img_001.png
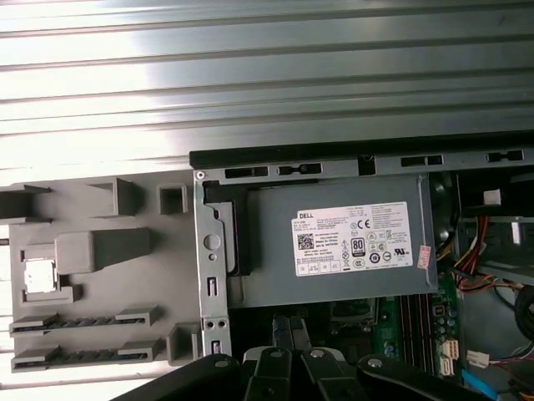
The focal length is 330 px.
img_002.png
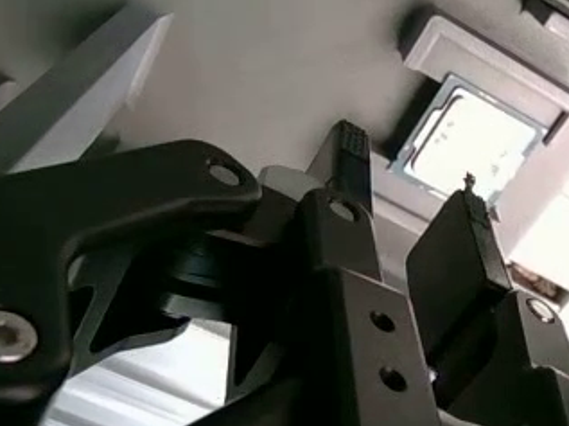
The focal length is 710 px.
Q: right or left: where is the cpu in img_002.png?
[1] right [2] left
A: 1
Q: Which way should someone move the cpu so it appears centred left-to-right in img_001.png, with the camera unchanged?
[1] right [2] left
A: 1
